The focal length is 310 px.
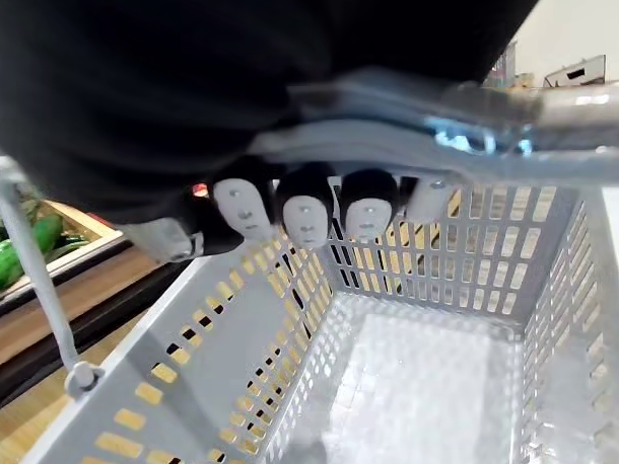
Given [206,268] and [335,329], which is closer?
[206,268]

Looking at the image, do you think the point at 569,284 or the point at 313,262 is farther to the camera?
the point at 313,262

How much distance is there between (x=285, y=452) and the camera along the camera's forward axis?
11.00 inches

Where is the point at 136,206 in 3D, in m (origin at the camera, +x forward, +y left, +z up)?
(0.070, 0.040, 0.006)

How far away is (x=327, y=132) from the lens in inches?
2.67

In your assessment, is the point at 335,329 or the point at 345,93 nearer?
the point at 345,93

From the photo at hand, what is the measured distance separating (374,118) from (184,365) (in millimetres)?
199

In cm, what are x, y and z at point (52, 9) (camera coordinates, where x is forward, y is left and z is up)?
(4.0, 3.4, 3.0)

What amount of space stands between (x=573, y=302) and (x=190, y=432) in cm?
25.3

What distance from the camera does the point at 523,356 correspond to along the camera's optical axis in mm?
275

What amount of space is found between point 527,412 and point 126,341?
290 millimetres

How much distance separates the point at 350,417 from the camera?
0.279 meters

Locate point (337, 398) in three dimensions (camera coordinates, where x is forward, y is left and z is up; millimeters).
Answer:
(294, -27, -164)

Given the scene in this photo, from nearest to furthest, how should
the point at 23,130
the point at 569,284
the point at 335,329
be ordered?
the point at 23,130, the point at 569,284, the point at 335,329

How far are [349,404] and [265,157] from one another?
28.5 cm

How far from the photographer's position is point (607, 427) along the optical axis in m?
0.100

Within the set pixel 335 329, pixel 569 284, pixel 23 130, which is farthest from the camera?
pixel 335 329

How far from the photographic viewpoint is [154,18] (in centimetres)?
4.4

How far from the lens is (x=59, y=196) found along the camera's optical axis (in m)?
0.067

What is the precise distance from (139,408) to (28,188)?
139 mm

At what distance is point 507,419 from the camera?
0.814 feet

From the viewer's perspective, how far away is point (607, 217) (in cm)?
14.1

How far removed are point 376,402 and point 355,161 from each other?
0.279m
